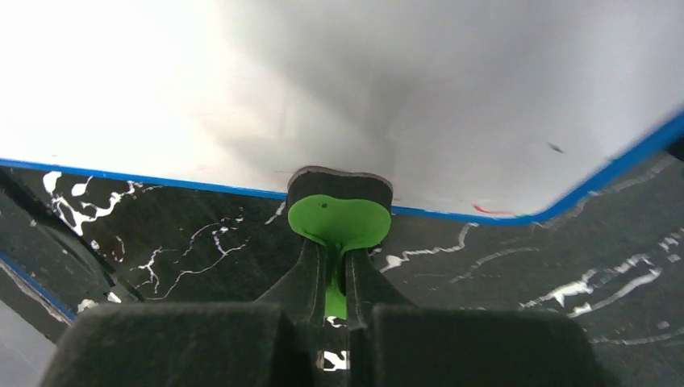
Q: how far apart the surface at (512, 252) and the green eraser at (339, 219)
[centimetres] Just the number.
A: 8.6
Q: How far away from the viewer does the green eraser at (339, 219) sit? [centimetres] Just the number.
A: 11.7
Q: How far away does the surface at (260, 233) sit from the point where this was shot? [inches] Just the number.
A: 7.3
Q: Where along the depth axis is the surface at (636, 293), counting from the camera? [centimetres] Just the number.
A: 14.8
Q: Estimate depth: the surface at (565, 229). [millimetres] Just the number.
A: 143
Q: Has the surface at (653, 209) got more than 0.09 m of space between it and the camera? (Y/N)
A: Y
